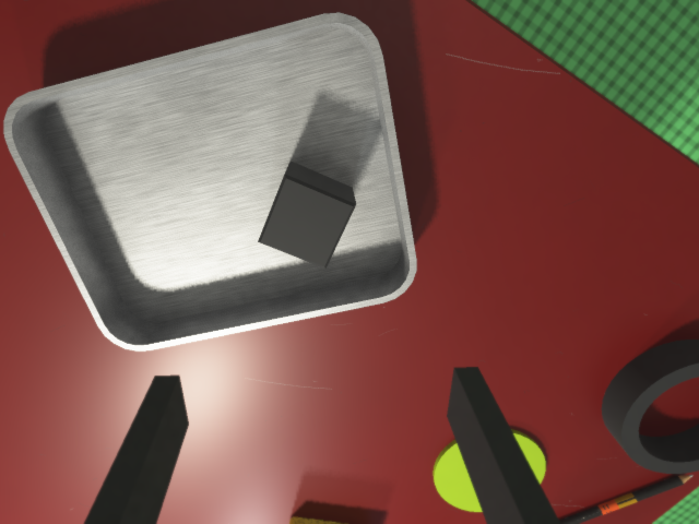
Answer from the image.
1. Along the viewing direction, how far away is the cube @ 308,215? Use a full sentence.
The camera is separated from the cube @ 308,215 by 22.1 cm.
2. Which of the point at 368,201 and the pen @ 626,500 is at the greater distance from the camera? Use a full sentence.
As for the point at 368,201 and the pen @ 626,500, the farther away is the pen @ 626,500.
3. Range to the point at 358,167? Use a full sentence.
From the lens, the point at 358,167 is about 25.2 cm away.
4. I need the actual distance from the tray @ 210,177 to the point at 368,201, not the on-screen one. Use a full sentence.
Between the tray @ 210,177 and the point at 368,201, the distance is 9.3 cm.
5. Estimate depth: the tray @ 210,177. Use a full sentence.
Seen from the camera, the tray @ 210,177 lies at a depth of 24.9 cm.
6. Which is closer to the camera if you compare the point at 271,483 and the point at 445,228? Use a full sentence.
Comparing the point at 271,483 with the point at 445,228, the nearer to the camera is the point at 445,228.
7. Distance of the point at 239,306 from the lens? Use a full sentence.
In this image, the depth of the point at 239,306 is roughly 28.2 cm.
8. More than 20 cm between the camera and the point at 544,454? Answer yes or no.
Yes
